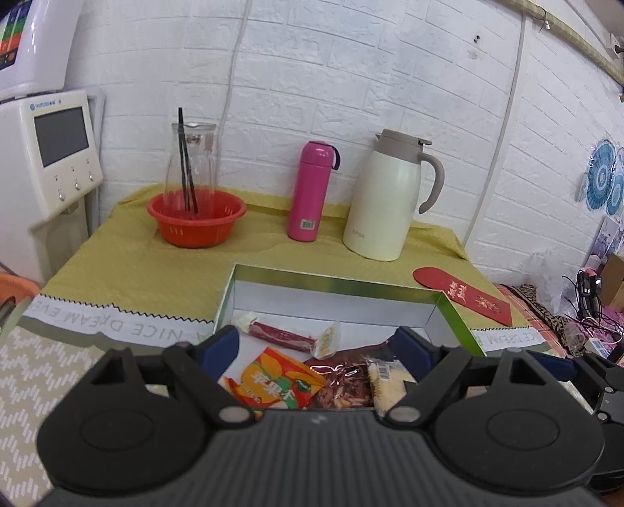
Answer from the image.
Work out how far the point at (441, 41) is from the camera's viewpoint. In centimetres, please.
48.1
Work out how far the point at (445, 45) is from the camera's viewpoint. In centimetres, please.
48.6
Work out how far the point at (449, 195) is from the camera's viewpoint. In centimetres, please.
68.2
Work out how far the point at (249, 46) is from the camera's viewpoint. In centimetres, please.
44.7
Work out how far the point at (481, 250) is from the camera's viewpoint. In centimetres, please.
78.4
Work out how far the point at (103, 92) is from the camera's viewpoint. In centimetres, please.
41.4
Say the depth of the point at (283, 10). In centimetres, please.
41.6
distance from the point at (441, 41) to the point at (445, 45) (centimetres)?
1.2
